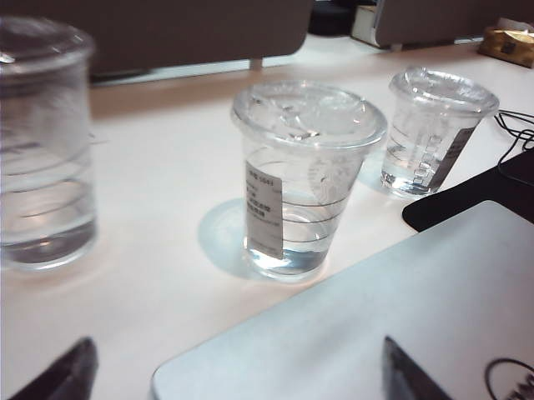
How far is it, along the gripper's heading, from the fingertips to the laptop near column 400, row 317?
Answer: That'd be 10.9 centimeters.
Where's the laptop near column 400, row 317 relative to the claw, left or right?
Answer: Hmm, right.
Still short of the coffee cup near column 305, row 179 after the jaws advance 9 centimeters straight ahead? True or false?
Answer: True.
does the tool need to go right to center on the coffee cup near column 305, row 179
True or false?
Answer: True.
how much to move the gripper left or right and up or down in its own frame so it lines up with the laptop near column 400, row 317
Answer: The gripper should go 8.7 centimeters to the right and 9.9 centimeters down.
